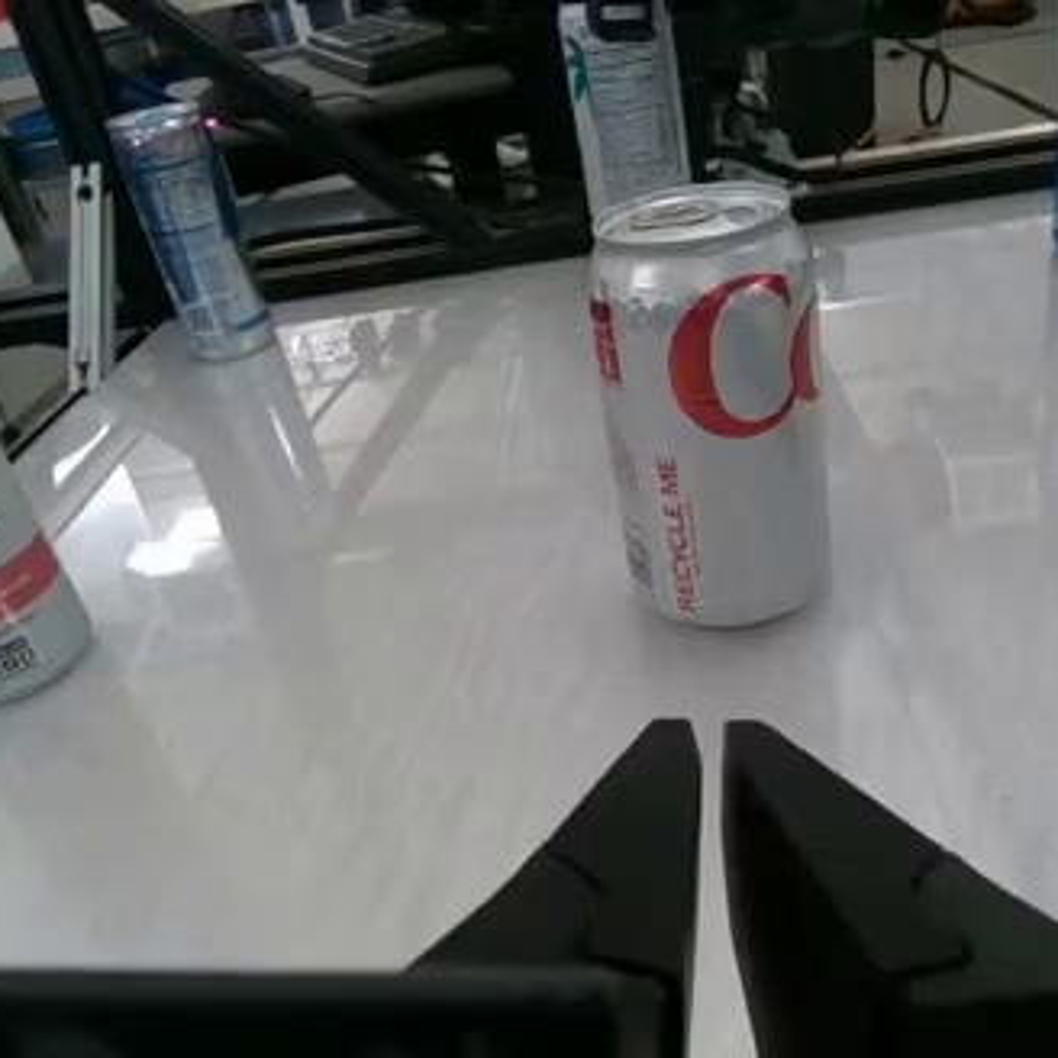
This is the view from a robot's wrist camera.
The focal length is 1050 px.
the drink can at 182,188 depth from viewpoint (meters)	0.578
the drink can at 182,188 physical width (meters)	0.049
